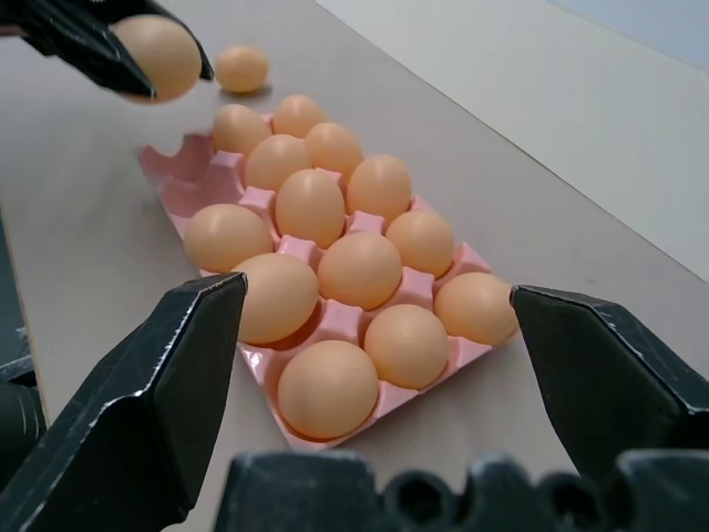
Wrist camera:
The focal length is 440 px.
measured depth of point (x=626, y=313) (meters) = 0.072
measured depth of point (x=270, y=220) (meters) = 0.251
measured depth of point (x=83, y=259) (meters) = 0.258
measured depth of point (x=76, y=205) (meters) = 0.286
measured depth of point (x=115, y=231) (meters) = 0.275
measured depth of point (x=353, y=279) (meters) = 0.213
